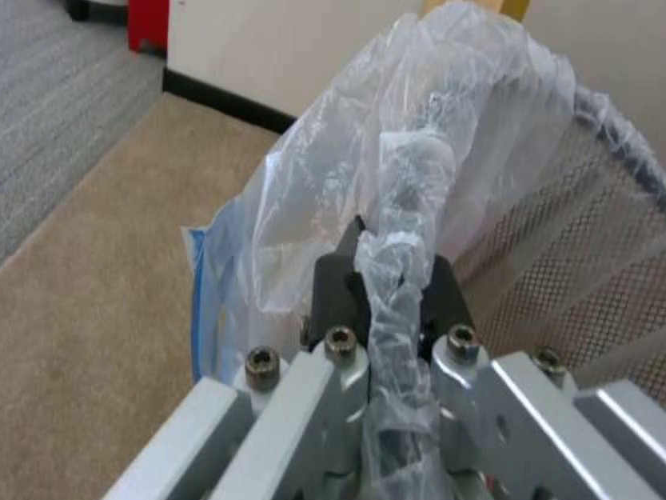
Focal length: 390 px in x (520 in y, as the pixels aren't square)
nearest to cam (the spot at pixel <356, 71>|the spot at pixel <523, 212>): The spot at pixel <356, 71>.
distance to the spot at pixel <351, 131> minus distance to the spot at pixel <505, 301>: -3.1 inches.
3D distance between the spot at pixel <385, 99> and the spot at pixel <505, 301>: 5.1 inches.
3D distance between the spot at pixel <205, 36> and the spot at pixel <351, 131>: 38.8 inches.
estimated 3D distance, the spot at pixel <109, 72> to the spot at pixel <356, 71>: 43.2 inches.
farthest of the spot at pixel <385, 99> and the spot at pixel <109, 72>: The spot at pixel <109, 72>.
